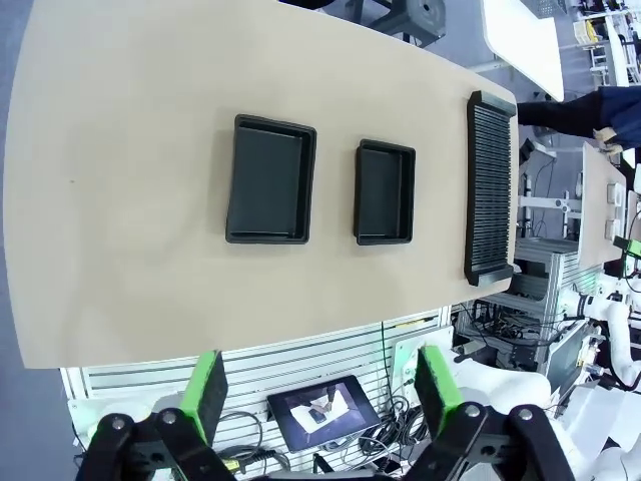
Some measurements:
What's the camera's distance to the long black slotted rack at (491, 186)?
853 mm.
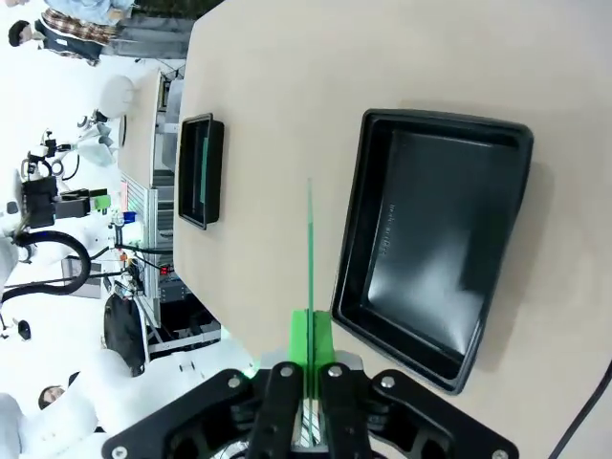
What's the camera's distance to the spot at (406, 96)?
264 mm.
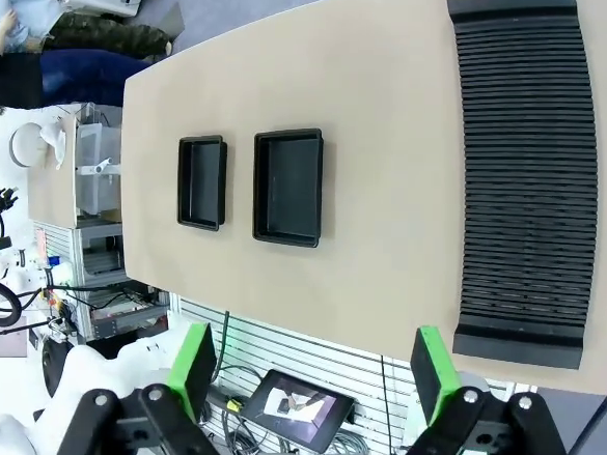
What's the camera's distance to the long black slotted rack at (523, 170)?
405 mm.
